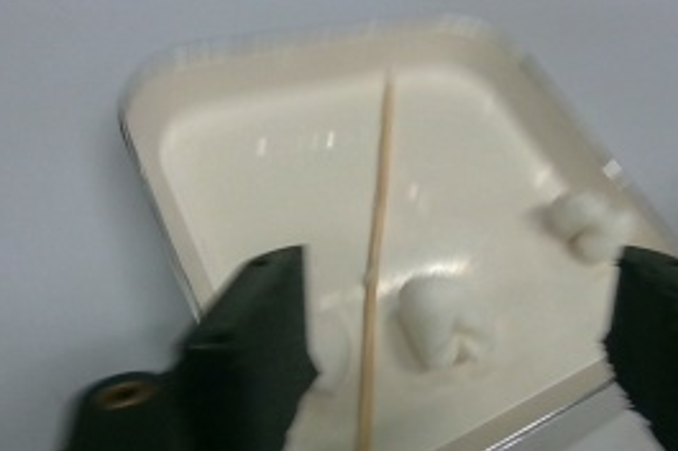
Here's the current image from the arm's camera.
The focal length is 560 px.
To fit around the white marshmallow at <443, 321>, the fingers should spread 0.8 inches.
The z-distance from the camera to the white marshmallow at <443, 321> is 6.1 inches.
